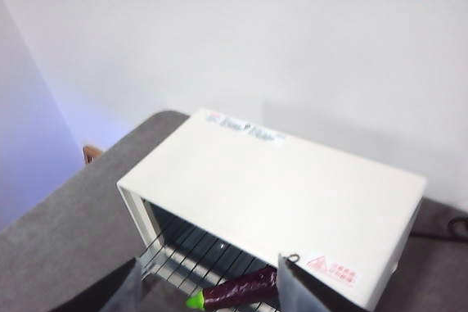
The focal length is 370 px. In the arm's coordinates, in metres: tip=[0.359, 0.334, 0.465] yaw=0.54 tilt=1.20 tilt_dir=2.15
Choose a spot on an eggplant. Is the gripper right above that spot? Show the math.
Eggplant: at (243, 288)
Where the gripper would land: below the image
Gap right in the image: about 0.015 m
Gap up in the image: about 0.192 m
Image right, in the arm's axes = (cos(yaw), sin(yaw)) = (cos(0.54), sin(0.54)) = (0.858, 0.514)
Image up, in the arm's axes = (-sin(yaw), cos(yaw)) = (-0.514, 0.858)
Move = gap right * image right + gap up * image up = 0.015 * (0.858, 0.514) + 0.192 * (-0.514, 0.858) = (-0.086, 0.172) m
Goal = tip + move = (0.359, 0.334) + (-0.086, 0.172) = (0.273, 0.506) m
Distance to move = sqrt((-0.086)^2 + 0.172^2) = 0.192 m
Lined up (within 0.02 m)? 0.192 >= 0.02, so no
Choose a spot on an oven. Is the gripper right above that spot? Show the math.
Oven: at (288, 181)
Where the gripper would land: below the image
Gap right in the image: about 0.081 m
Gap up in the image: about 0.284 m
Image right, in the arm's axes = (cos(yaw), sin(yaw)) = (cos(0.54), sin(0.54)) = (0.858, 0.514)
Image up, in the arm's axes = (-sin(yaw), cos(yaw)) = (-0.514, 0.858)
Move = gap right * image right + gap up * image up = 0.081 * (0.858, 0.514) + 0.284 * (-0.514, 0.858) = (-0.076, 0.285) m
Goal = tip + move = (0.359, 0.334) + (-0.076, 0.285) = (0.283, 0.619) m
Distance to move = sqrt((-0.076)^2 + 0.285^2) = 0.295 m
Lined up (within 0.02 m)? 0.295 >= 0.02, so no
